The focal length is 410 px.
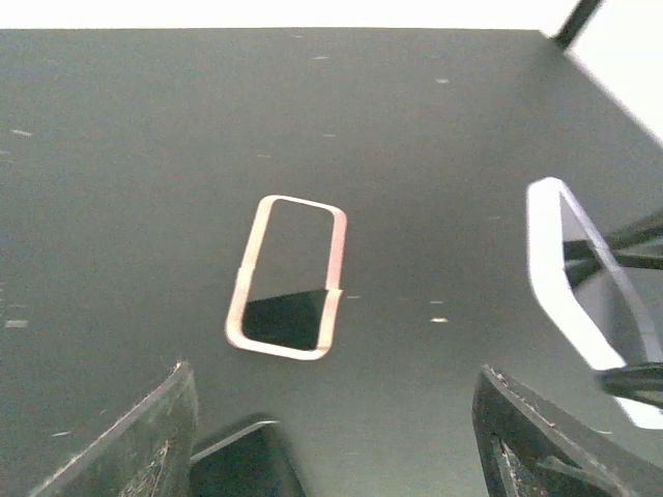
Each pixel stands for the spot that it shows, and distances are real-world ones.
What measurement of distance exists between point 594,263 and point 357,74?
0.418 metres

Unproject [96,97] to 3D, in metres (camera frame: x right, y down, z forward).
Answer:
(-0.253, -0.165, 0.432)

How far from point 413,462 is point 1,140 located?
0.458 metres

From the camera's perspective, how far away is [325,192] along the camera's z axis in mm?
420

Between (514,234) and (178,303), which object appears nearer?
(178,303)

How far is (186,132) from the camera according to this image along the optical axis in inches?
16.94

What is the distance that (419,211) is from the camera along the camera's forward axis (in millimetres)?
431

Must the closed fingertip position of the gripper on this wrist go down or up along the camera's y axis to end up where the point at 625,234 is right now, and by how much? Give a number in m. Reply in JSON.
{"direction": "up", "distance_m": 0.042}

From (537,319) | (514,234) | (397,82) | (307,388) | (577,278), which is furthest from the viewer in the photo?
(397,82)

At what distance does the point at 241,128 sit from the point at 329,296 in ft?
0.728

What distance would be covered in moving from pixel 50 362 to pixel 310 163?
0.292 metres

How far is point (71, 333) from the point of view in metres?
0.295

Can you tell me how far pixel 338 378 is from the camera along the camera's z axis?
31.6cm

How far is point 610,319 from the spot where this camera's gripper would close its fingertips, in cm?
21.0

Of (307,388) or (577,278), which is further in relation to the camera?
(307,388)

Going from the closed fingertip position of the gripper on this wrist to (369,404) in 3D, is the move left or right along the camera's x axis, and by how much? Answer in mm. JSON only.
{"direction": "right", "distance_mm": 27}

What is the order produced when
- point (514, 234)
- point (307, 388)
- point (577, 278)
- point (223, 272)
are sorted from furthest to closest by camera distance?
point (514, 234)
point (223, 272)
point (307, 388)
point (577, 278)

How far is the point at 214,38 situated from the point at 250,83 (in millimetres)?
100

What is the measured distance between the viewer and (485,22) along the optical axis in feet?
2.301

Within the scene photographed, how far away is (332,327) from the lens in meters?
0.336

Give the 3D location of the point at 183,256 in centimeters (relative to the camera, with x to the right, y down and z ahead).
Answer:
(-12.7, 0.4, 34.8)

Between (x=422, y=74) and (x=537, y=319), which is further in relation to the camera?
(x=422, y=74)

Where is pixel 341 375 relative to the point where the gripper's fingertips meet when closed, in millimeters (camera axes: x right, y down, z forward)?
(6, 64, 222)

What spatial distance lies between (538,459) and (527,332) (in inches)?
13.48

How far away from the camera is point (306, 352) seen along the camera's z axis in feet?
1.047

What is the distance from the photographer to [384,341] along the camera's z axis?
0.341 meters

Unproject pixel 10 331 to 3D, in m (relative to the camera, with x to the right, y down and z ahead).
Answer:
(-0.230, 0.058, 0.288)
